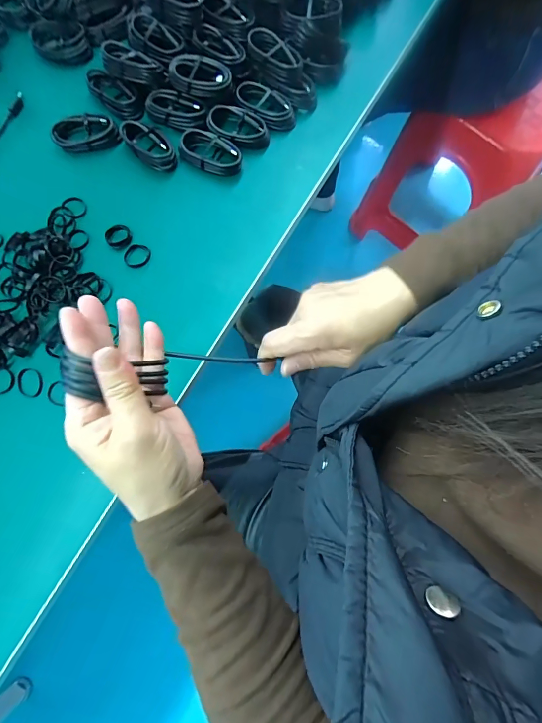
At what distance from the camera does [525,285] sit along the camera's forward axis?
168mm

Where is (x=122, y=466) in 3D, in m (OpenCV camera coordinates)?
(-0.086, 0.061, 0.216)

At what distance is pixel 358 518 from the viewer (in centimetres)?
12.8

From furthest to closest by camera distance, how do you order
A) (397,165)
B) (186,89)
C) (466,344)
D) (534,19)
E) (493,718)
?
(397,165)
(534,19)
(186,89)
(466,344)
(493,718)

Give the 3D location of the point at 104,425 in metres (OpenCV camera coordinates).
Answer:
(-0.102, 0.039, 0.228)

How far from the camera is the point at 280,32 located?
0.442m

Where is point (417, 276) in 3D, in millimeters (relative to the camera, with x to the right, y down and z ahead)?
(111, -64, 282)

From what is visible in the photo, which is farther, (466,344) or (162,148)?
(162,148)

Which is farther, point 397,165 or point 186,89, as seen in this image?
point 397,165

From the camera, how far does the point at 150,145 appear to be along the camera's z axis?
0.423 meters

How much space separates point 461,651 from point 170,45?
576 millimetres

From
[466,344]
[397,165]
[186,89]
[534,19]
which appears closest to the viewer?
[466,344]

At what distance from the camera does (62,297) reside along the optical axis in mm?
374

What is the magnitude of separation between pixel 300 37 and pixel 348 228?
0.833 meters

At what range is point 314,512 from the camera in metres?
0.222

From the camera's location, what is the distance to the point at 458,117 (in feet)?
2.503

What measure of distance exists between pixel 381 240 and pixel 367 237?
0.048 meters

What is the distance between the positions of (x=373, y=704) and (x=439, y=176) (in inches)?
55.51

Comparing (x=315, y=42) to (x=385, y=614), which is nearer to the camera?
(x=385, y=614)

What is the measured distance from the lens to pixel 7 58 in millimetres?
454

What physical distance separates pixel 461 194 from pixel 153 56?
1.095 metres

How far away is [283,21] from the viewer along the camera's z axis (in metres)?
0.436

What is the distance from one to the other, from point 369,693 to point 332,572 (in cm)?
10.6
